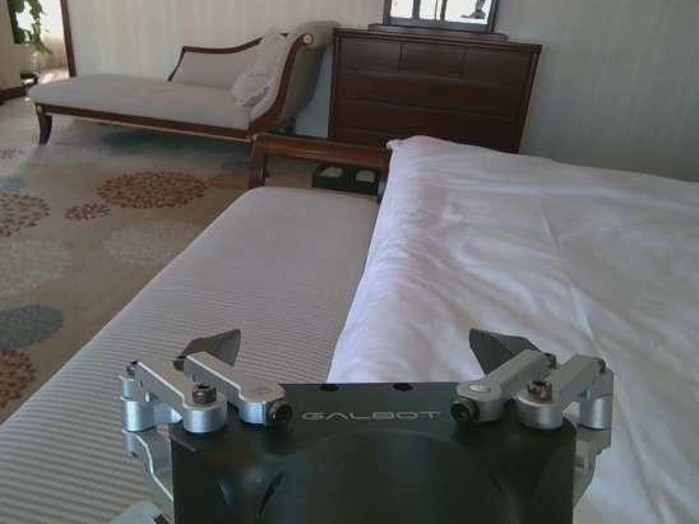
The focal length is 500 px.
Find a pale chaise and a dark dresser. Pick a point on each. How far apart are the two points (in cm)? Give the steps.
Pale chaise: at (175, 97), depth ≈ 312.4 cm
Dark dresser: at (429, 84), depth ≈ 292.6 cm
Offset across the image ≈ 154.1 cm
Depth offset = 312.4 − 292.6 = 19.8 cm
Distance = √(offset across the image² + depth offset²) = √(154.1² + 19.8²) = 155.4 cm
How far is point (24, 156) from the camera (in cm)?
308.8
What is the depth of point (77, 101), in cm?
318.4
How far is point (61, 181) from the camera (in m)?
2.738
